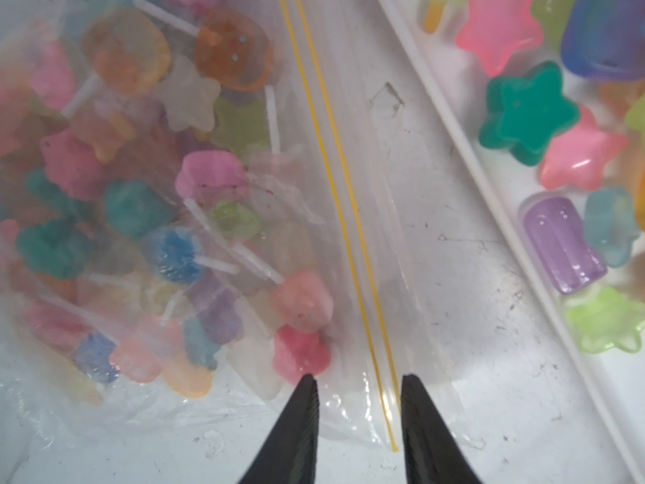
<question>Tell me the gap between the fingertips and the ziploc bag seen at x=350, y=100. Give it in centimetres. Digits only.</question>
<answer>8.9</answer>
